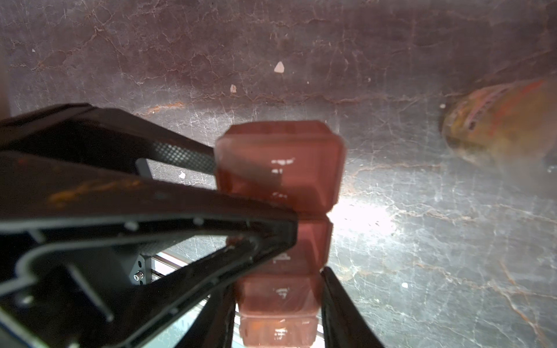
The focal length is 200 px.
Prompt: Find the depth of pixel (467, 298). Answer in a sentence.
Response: Pixel (467, 298) sits about 0.167 m away.

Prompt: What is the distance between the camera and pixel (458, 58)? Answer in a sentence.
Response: Pixel (458, 58) sits about 0.132 m away.

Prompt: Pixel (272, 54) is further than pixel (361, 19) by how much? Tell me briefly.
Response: Close to 0.026 m.

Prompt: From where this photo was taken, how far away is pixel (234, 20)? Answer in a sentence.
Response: Its depth is about 0.172 m.

